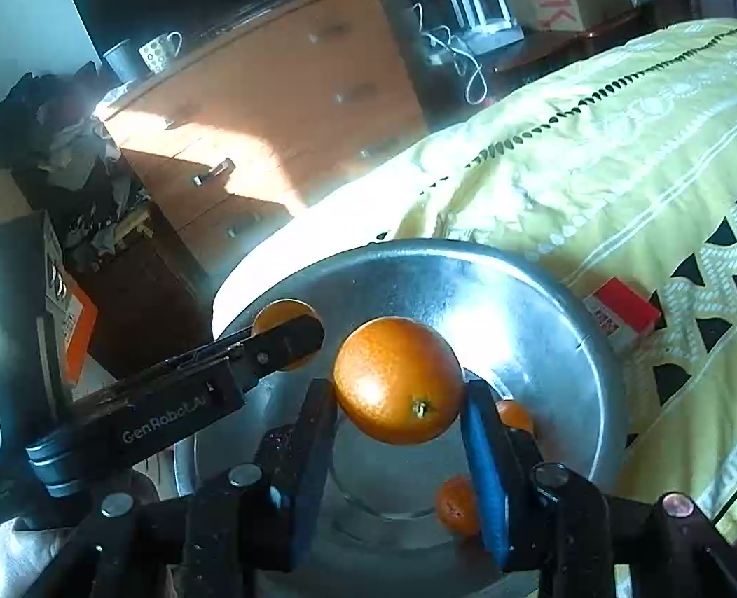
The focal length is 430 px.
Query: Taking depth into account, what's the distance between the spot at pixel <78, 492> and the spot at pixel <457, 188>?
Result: About 47.2 centimetres apart.
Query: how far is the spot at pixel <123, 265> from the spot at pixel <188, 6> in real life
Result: Straight line: 73.4 centimetres.
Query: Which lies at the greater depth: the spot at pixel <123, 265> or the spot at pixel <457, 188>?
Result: The spot at pixel <123, 265> is further.
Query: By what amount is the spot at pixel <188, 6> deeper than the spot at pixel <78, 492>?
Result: It's 77.8 centimetres deeper.
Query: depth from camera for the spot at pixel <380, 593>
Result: Around 19.6 centimetres.
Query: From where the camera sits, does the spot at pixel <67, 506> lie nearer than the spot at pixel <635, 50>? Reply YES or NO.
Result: YES
